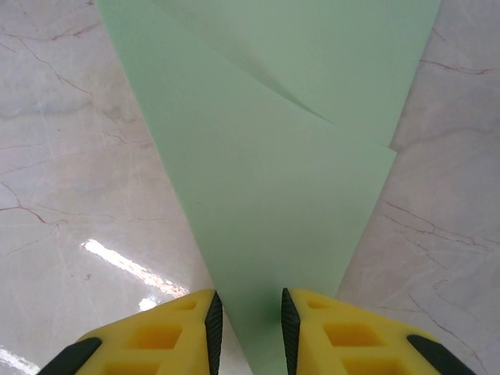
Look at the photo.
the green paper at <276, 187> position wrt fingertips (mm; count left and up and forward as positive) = (-9, 26, 27)
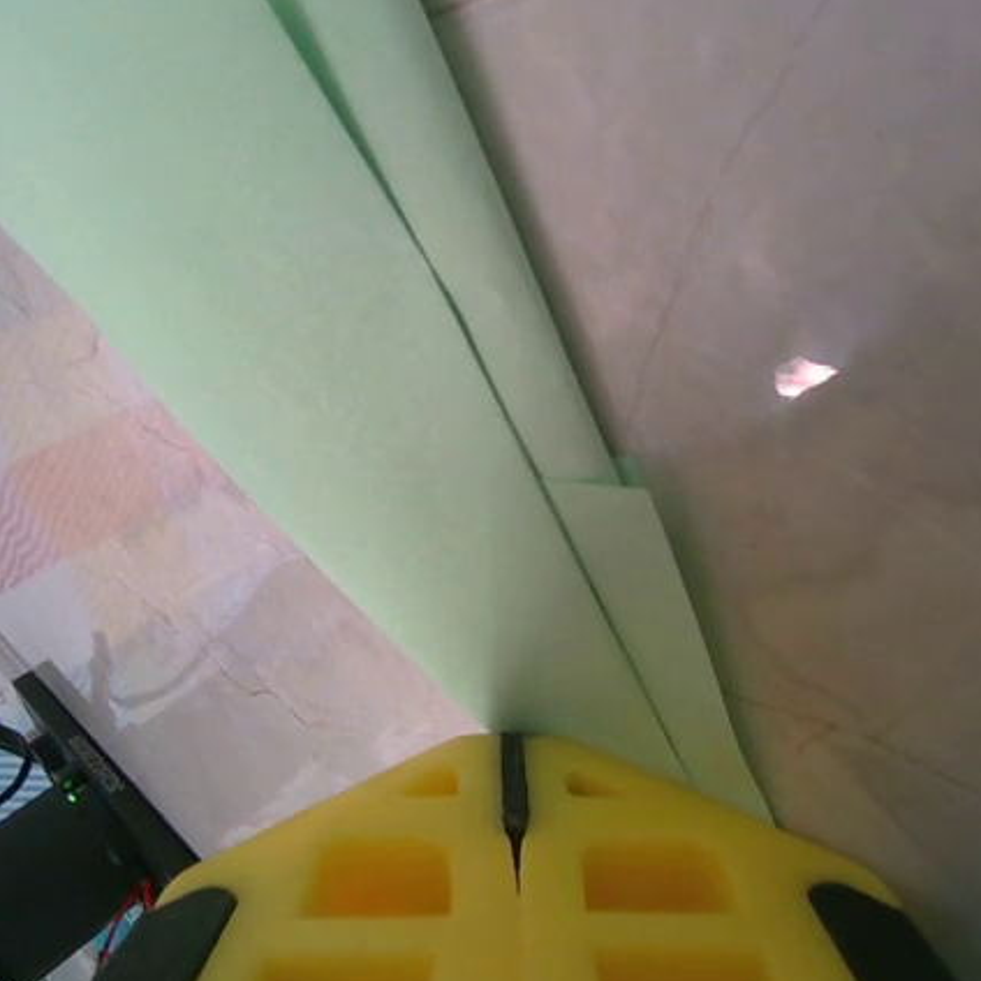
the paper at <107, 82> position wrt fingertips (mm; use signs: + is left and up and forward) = (35, 66, 14)
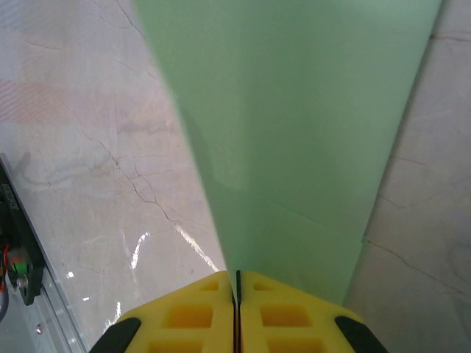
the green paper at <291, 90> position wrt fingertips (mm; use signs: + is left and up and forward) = (-16, 58, 21)
